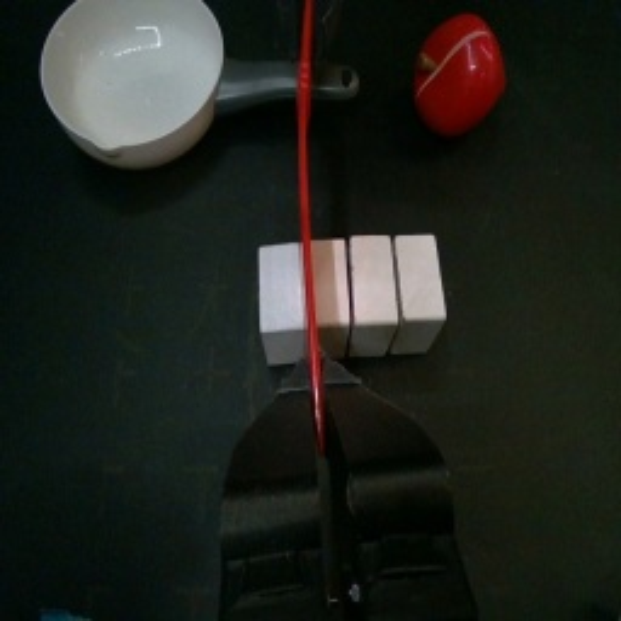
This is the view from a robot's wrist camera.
Query: Measure how far pixel [173, 573] and the white bowl near [137, 78] are from each other. If it isn't there, say N/A.
Result: Estimated: 25.2 cm.
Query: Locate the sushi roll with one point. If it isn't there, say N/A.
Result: N/A
